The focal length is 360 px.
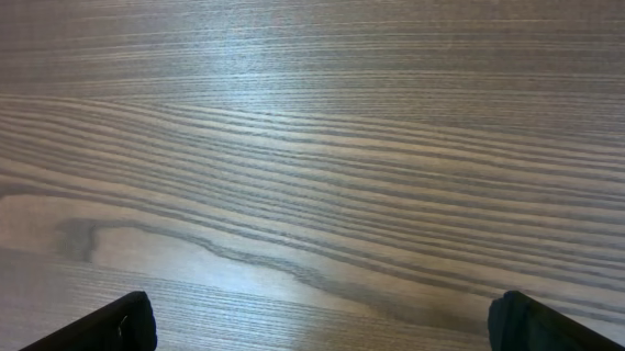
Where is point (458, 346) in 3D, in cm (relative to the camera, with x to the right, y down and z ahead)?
(10.8, 12.6, 25.4)

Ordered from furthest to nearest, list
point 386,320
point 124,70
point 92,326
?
point 124,70, point 386,320, point 92,326

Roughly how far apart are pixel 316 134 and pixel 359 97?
43 millimetres

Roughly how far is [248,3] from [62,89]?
0.20m

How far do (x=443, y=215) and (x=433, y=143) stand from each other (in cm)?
5.3

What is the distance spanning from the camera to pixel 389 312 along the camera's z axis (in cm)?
26.6

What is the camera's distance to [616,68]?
219 mm

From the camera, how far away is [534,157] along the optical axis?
23.5cm

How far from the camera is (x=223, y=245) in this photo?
301 millimetres

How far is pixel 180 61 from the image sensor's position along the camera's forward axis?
30.3 cm

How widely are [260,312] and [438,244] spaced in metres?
0.15

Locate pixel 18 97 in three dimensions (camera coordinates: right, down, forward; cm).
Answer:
(-27.9, -7.4, 35.1)

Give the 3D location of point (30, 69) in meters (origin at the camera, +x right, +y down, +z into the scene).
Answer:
(-0.263, -0.099, 0.346)

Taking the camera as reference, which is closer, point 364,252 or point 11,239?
point 364,252

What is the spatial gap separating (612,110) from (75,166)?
0.43m

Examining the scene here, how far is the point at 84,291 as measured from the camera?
344 millimetres

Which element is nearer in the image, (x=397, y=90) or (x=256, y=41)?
(x=397, y=90)

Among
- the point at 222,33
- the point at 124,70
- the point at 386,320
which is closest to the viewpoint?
the point at 386,320

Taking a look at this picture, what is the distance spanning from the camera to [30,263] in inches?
14.14

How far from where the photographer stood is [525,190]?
0.778 ft

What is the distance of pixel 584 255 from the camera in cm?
22.9

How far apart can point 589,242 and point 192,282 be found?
30.5 cm

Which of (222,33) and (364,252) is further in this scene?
(222,33)
